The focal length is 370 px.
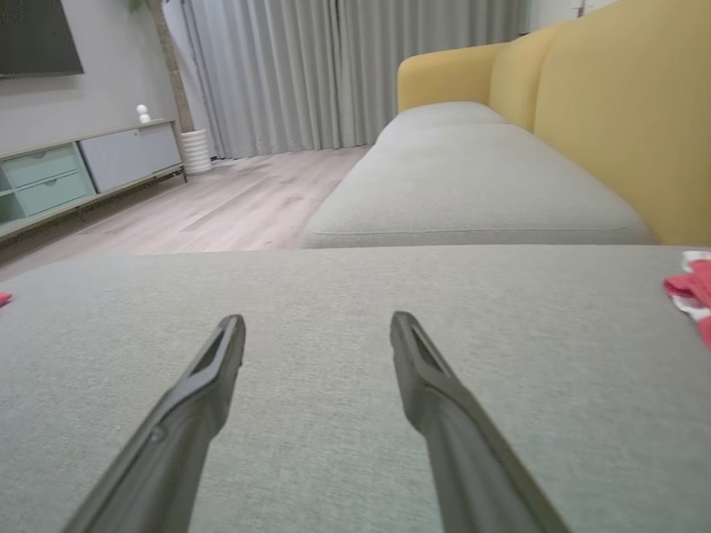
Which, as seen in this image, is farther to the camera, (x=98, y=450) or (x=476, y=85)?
(x=476, y=85)

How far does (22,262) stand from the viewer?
1651 millimetres

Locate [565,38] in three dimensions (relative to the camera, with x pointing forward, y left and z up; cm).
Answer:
(121.3, -63.4, 69.3)

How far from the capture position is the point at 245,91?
3.680 metres

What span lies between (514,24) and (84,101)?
3322 mm

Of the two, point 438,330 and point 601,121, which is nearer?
point 438,330

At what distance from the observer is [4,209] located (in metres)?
1.693

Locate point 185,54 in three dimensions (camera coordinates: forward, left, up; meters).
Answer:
(3.549, 1.670, 2.092)

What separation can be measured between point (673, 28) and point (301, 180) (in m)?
2.165

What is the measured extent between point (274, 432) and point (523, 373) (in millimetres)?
158

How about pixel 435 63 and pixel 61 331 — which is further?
pixel 435 63

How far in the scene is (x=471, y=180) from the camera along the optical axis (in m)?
0.714

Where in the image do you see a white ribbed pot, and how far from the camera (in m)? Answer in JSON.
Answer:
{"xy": [198, 151], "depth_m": 3.210}

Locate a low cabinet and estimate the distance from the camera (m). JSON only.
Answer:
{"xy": [23, 184], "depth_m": 1.695}

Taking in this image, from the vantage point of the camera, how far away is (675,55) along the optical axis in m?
0.597

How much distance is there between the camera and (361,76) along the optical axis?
11.393ft

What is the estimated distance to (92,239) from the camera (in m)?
1.844

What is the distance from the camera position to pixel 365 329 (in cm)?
28.3

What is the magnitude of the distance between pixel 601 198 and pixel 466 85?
222.3 centimetres
